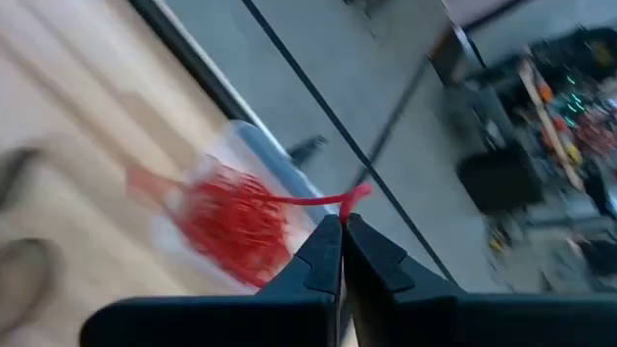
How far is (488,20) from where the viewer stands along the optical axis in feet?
11.94

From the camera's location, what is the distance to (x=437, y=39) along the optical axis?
12.435 ft

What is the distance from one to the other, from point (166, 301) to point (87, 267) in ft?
1.00

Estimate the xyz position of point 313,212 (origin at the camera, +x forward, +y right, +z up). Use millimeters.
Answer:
(436, 8, -53)

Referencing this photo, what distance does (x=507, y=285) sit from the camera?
10.586ft

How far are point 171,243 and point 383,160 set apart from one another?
2.05 m

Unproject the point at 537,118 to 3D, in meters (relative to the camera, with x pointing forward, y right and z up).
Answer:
(2.828, 2.078, 0.502)

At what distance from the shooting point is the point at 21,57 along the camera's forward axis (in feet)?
0.94

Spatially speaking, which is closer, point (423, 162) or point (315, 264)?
point (315, 264)

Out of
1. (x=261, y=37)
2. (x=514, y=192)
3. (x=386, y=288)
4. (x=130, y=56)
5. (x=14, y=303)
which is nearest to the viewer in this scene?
(x=386, y=288)

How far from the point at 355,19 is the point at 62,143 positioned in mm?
2651

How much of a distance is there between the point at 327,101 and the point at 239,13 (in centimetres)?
70.4

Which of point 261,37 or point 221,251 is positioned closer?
point 221,251

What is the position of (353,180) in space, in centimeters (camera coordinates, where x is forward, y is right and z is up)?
(196.0, 27.6, -4.5)

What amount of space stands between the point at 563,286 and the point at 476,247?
2428 millimetres

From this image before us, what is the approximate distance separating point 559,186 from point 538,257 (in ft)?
4.38

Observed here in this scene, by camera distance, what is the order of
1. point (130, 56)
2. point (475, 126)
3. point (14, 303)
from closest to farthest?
point (14, 303)
point (130, 56)
point (475, 126)

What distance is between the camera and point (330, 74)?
2.11 m

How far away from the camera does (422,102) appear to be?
118.18 inches

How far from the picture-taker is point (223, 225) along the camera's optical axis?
35.1cm

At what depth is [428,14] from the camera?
3779mm

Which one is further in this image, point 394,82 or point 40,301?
point 394,82

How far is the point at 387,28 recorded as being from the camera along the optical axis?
9.580 ft
